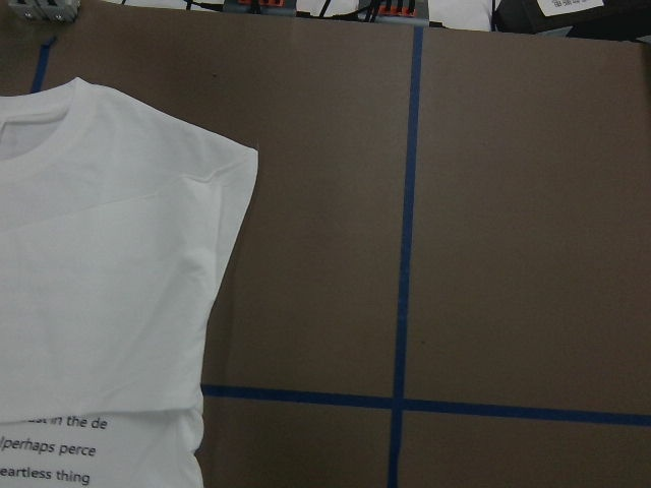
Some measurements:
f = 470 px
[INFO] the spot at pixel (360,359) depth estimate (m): 0.44
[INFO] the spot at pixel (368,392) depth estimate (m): 0.43
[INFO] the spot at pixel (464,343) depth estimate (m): 0.44
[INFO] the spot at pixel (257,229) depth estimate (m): 0.46
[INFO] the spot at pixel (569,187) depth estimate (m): 0.48
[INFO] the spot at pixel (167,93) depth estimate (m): 0.50
